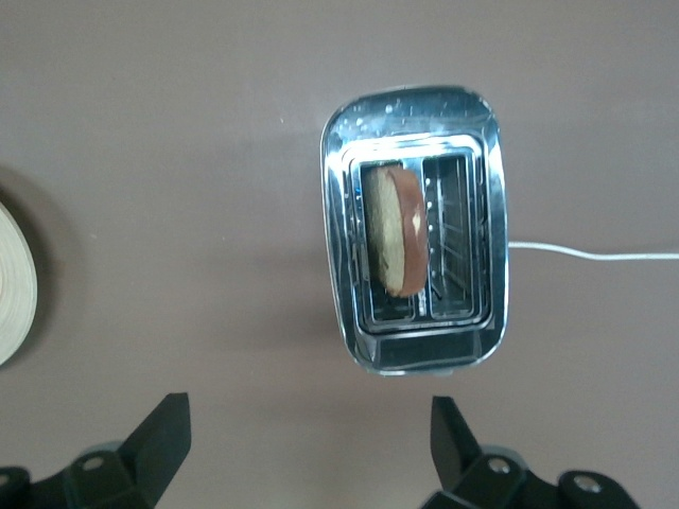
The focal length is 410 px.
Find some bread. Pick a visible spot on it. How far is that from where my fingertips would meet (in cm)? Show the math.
Where the fingertips would meet: pixel (315, 405), depth ≈ 16.4 cm
Bread: pixel (393, 193), depth ≈ 31.1 cm
Ahead = object depth - fingertip depth = 31.1 - 16.4 = 14.7 cm
Right of the fingertips ≈ 4.9 cm
Down from the fingertips ≈ -10.7 cm
Distance = sqrt(ahead^2 + right^2 + down^2) = sqrt(14.7^2 + 4.9^2 + (-10.7)^2) = 18.8 cm
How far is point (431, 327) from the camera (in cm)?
36.1
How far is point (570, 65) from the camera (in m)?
0.493
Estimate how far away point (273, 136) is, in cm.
51.5
